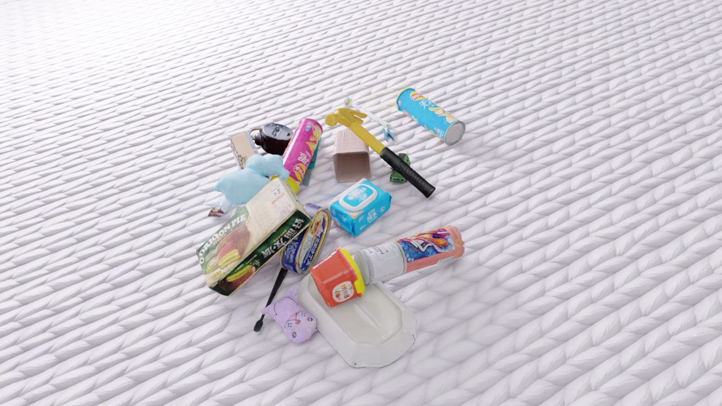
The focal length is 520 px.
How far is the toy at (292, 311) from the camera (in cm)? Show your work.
Opposite edges: (280, 300), (309, 339)
True span ≈ 9.1 cm
Span in the image = sqrt((309 - 280)^2 + (339 - 300)^2) = 49 px
Distance from the camera = focal length * true span / span in the image = 520 * 9.1 / 49 = 96.6 cm
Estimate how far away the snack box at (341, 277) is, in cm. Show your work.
Opposite edges: (337, 248), (359, 296)
True span ≈ 9.9 cm
Span in the image = sqrt((359 - 337)^2 + (296 - 248)^2) = 53 px
Distance from the camera = focal length * true span / span in the image = 520 * 9.9 / 53 = 97.1 cm
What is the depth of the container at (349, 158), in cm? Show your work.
Opposite edges: (348, 128), (348, 182)
True span ≈ 13.2 cm
Span in the image = 182 - 128 = 54 px
Distance from the camera = focal length * true span / span in the image = 520 * 13.2 / 54 = 127.1 cm
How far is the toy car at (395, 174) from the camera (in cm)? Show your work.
Opposite edges: (403, 153), (397, 183)
True span ≈ 7.6 cm
Span in the image = sqrt((403 - 397)^2 + (183 - 153)^2) = 31 px
Distance from the camera = focal length * true span / span in the image = 520 * 7.6 / 31 = 127.5 cm
